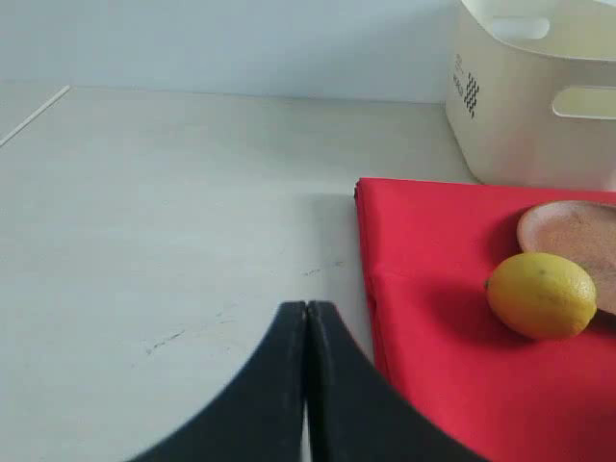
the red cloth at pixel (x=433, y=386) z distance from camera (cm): 27.9
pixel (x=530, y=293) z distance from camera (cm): 29.6
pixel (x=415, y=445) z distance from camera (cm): 6.2
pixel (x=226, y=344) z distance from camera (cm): 32.9
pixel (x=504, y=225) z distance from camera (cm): 40.7
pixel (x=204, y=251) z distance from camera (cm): 40.5
